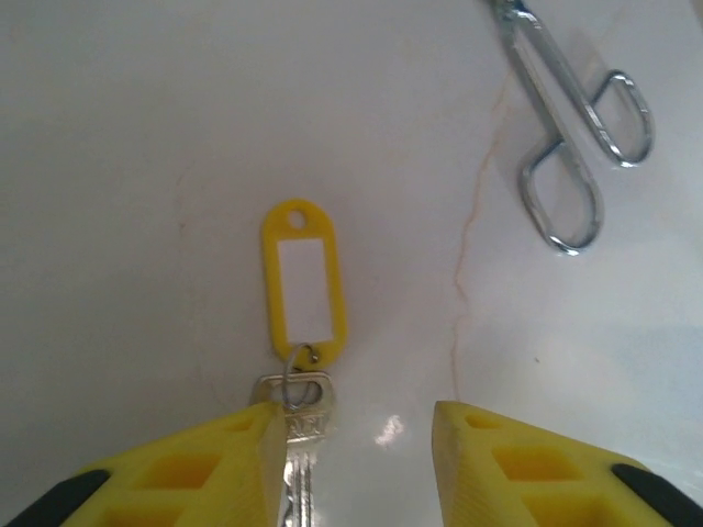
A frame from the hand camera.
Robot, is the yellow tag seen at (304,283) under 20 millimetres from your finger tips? No.
